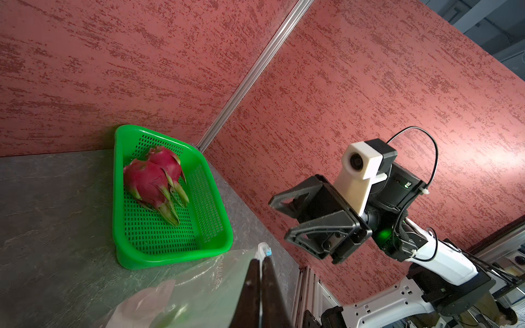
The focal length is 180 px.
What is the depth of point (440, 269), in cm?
36.1
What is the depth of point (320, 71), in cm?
73.2
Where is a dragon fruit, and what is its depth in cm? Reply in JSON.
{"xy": [146, 183], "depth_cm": 43.7}
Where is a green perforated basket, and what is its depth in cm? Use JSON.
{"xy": [152, 243], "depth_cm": 42.6}
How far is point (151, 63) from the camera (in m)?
0.436
